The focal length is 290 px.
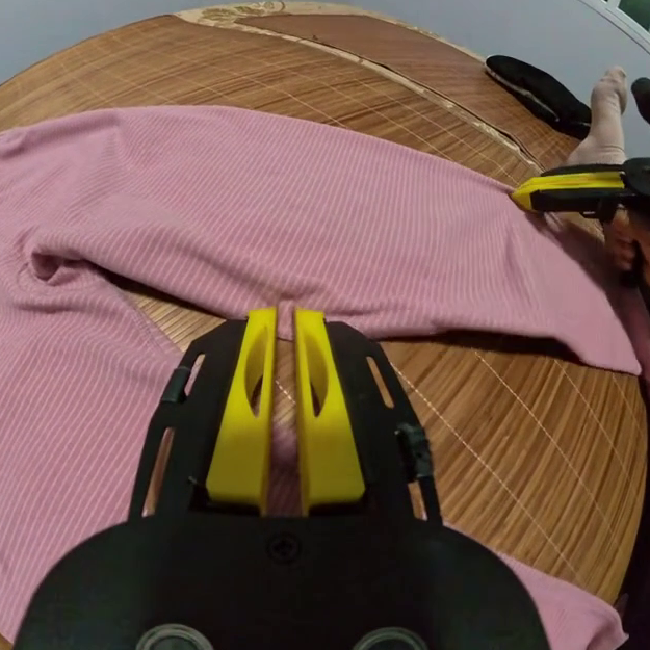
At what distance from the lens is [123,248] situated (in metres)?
0.159

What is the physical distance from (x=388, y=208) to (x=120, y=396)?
25.4cm

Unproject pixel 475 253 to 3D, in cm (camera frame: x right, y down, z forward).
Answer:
(13.9, -6.4, 24.7)

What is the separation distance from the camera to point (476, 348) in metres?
0.216

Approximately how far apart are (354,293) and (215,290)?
0.303ft

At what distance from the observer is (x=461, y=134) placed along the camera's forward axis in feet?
1.178

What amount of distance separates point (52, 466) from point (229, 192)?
24.4 centimetres

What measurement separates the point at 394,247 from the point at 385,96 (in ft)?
1.084

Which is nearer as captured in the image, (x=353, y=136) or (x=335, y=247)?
(x=335, y=247)

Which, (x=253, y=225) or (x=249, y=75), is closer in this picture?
(x=253, y=225)

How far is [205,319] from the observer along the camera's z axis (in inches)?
7.19

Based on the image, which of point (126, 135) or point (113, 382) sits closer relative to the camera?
point (113, 382)

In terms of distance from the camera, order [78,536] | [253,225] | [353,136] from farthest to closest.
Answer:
[353,136] > [253,225] > [78,536]

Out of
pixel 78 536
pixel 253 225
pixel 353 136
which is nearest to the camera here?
pixel 78 536

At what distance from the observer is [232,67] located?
1.211ft

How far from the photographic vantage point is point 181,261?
0.172 metres

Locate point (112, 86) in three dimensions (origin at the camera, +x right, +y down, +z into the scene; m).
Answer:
(-0.362, -0.432, 0.325)

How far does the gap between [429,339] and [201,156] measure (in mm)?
262

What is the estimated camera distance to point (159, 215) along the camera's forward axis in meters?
0.185

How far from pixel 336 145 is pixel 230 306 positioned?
216 millimetres

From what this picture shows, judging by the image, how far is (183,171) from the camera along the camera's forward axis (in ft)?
0.747

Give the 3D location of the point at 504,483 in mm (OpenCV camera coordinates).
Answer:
(134, 113, 175)

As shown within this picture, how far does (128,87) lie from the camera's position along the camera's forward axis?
0.322 metres
